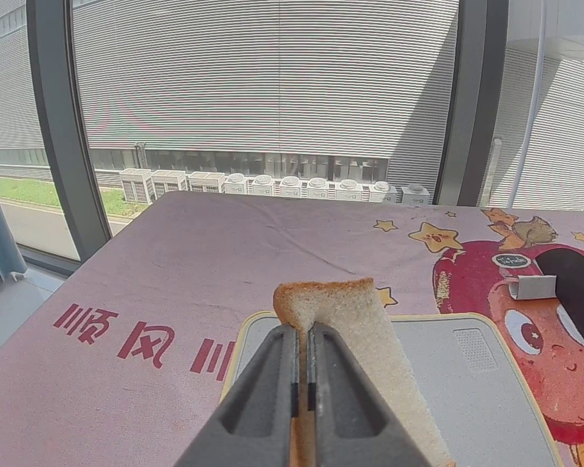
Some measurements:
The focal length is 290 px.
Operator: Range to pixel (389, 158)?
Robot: Approximately 83.8 cm.
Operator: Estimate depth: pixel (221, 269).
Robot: Approximately 36.1 cm.
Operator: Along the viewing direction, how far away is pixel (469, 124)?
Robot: Approximately 66.3 cm.
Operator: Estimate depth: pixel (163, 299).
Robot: Approximately 31.1 cm.
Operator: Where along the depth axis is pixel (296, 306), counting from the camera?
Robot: Approximately 9.7 cm.
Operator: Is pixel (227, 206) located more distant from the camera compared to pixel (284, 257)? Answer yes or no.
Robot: Yes.
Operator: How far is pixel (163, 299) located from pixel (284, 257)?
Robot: Approximately 15.9 cm.
